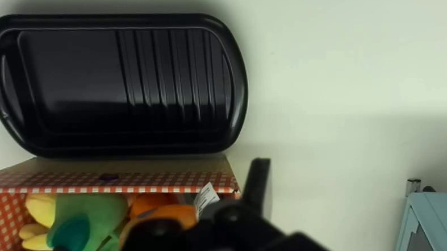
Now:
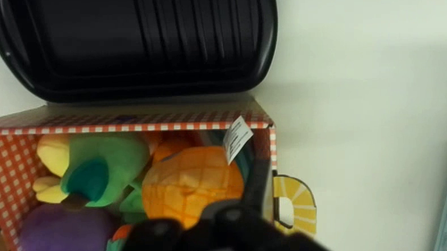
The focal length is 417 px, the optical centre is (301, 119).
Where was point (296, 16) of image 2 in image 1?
[264, 88]
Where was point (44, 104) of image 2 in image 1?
[33, 157]
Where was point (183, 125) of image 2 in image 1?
[159, 188]
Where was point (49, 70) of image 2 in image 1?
[41, 127]
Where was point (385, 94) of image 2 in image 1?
[343, 156]
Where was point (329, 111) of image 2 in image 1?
[293, 169]
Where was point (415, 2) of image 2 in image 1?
[368, 81]
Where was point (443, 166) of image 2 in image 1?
[395, 219]
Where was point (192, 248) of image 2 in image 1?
on the gripper
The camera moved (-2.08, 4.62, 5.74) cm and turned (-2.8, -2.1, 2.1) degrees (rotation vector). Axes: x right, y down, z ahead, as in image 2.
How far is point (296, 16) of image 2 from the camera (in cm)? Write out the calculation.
Match in image 1: (264, 88)
Lens distortion: small
With the camera's turn undone = (264, 88) rotated by (2.8, 2.1, -2.1) degrees = (278, 69)
Parallax in y = 69 - 16 = 53 px
Pixels from centre = 69 - 119 = -50 px
Depth = (focal length · move down - pixels from centre · move ahead) / parallax = (417 · 4.62 - (-50) · 5.74) / 53 = (1926.54 - (-287)) / 53 = 2213.54 / 53 = 41.8 cm
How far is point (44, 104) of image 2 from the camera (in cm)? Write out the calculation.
Match in image 1: (33, 157)
Lens distortion: small
With the camera's turn undone = (33, 157) rotated by (2.8, 2.1, -2.1) degrees = (56, 145)
Parallax in y = 145 - 104 = 41 px
Pixels from centre = 145 - 119 = 26 px
Depth = (focal length · move down - pixels from centre · move ahead) / parallax = (417 · 4.62 - 26 · 5.74) / 41 = (1926.54 - 149.24) / 41 = 1777.3 / 41 = 43.3 cm
